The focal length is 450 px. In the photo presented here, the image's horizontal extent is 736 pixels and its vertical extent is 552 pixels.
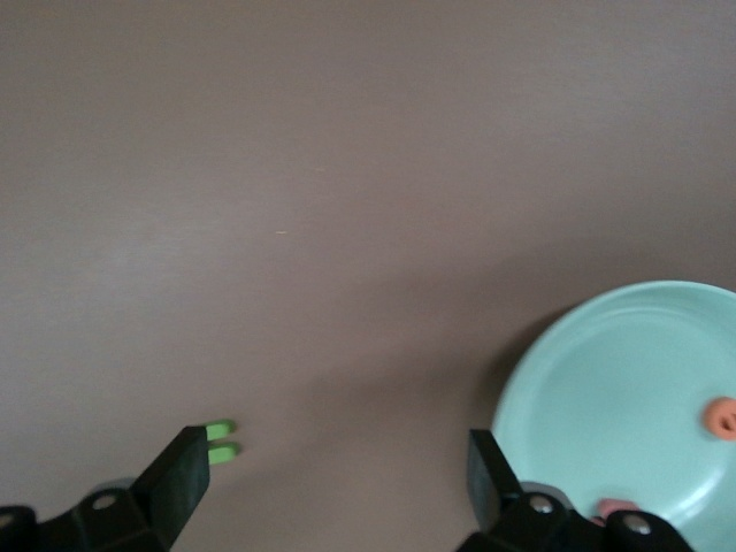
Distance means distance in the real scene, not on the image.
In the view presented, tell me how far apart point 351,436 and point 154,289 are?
0.149 metres

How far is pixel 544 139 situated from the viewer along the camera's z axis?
266mm

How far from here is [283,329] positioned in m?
0.269

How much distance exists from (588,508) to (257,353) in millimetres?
227

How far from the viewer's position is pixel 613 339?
0.877ft

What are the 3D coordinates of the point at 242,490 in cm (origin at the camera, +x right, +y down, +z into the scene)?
(-8.0, 13.2, 27.3)

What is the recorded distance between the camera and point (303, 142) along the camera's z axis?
26.3 centimetres

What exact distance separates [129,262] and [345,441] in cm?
16.9

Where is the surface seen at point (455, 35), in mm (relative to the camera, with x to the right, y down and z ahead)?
(50, -144, 262)

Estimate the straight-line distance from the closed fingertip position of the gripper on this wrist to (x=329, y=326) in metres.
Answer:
0.111

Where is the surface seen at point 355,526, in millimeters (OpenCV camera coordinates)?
(-9, 155, 276)

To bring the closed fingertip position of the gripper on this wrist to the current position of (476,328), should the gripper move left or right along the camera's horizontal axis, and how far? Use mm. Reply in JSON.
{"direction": "right", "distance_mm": 75}

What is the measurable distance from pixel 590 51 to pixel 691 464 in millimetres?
262

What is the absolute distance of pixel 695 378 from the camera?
0.271m

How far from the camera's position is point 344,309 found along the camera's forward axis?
269 mm

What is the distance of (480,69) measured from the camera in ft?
0.864

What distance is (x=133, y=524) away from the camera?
0.099 metres

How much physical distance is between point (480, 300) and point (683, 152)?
0.154 m

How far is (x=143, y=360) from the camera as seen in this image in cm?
26.8

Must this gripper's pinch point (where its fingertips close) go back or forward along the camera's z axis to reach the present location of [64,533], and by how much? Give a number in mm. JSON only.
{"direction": "back", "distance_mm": 63}

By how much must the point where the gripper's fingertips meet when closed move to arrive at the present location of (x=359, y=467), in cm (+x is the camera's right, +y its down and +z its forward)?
(0.4, 5.8, 11.0)

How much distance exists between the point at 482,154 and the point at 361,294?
0.111m
